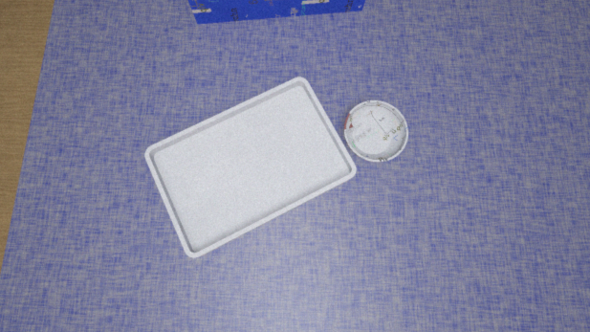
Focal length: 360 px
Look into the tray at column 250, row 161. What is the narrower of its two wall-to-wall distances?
13 centimeters
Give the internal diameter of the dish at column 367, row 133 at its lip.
7 centimeters
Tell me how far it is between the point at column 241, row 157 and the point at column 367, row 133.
16 centimeters
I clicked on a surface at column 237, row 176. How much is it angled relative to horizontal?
0°
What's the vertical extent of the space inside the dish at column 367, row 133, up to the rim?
2 centimeters
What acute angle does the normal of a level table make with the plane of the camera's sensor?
79°
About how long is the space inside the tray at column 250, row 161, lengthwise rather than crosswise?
20 centimeters
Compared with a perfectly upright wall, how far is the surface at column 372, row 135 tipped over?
90°
